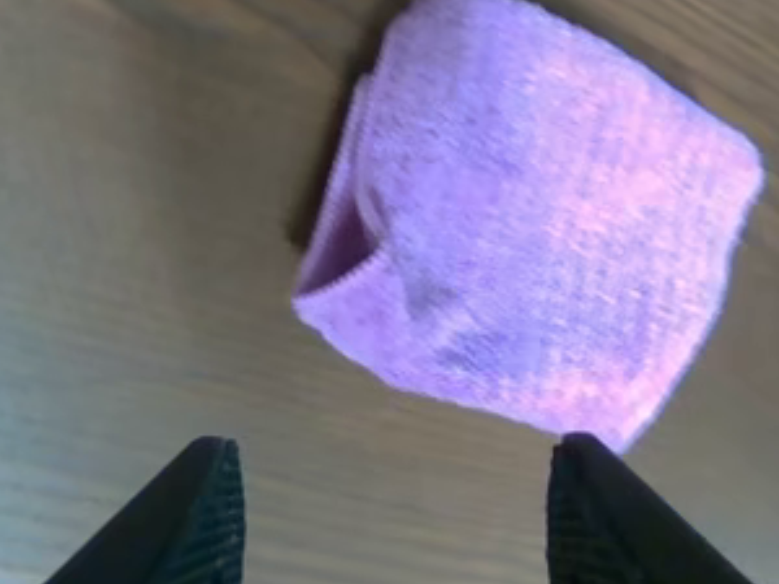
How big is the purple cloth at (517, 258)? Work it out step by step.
Physical size: about 12.1 cm
Edge pixels: (467, 403), (594, 38)
Apparent size = sqrt((594 - 467)^2 + (403 - 38)^2) = 386 px
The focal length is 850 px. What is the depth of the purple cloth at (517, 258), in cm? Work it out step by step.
Distance = focal length * physical size / apparent size = 850 * 12.1 / 386 = 26.6 cm
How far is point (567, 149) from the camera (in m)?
0.267
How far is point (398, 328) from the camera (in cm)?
23.3
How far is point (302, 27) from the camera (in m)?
0.274
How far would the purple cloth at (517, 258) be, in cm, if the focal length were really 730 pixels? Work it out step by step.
Distance = focal length * physical size / apparent size = 730 * 12.1 / 386 = 22.9 cm
